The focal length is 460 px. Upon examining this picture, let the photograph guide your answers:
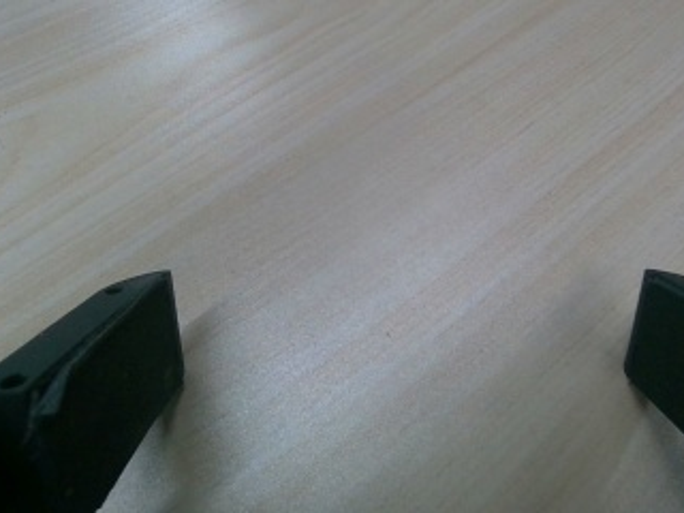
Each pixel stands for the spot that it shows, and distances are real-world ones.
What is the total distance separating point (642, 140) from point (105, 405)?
0.140m

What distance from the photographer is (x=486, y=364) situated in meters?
0.097

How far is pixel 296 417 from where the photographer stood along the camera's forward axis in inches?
3.69

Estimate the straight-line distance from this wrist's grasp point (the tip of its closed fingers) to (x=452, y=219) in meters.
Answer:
0.021

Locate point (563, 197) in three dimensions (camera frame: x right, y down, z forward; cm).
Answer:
(5.6, -1.5, 11.6)

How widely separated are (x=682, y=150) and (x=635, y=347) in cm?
7.0

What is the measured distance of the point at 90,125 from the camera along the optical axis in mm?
131

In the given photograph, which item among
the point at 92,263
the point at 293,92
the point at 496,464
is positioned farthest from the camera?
the point at 293,92

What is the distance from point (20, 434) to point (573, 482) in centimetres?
9.0

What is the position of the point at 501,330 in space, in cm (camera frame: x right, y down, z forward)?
(3.5, 1.6, 10.1)

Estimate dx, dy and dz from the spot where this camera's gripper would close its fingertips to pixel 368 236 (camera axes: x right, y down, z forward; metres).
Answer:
(-0.007, -0.011, 0.000)

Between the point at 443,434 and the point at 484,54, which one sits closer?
the point at 443,434

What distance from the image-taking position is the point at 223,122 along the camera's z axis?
130 millimetres

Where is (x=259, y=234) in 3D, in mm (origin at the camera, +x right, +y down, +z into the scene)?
(-20, -5, 114)

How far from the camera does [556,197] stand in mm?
116

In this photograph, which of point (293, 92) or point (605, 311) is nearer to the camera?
point (605, 311)

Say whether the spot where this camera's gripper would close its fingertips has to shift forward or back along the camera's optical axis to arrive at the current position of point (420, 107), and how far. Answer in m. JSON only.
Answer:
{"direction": "forward", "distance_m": 0.019}

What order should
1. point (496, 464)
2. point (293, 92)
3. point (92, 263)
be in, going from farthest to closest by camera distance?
point (293, 92) → point (92, 263) → point (496, 464)

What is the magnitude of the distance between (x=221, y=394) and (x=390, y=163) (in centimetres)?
7.0

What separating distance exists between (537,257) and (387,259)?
3.6 cm

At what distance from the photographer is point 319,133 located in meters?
0.127

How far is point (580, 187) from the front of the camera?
0.117 metres

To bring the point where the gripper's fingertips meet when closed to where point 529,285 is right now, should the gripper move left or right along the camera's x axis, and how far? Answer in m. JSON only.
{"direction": "right", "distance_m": 0.029}

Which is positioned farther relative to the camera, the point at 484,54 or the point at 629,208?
the point at 484,54

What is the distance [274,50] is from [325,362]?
0.098 metres

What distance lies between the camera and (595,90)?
0.434 feet

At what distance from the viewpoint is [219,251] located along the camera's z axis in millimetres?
112
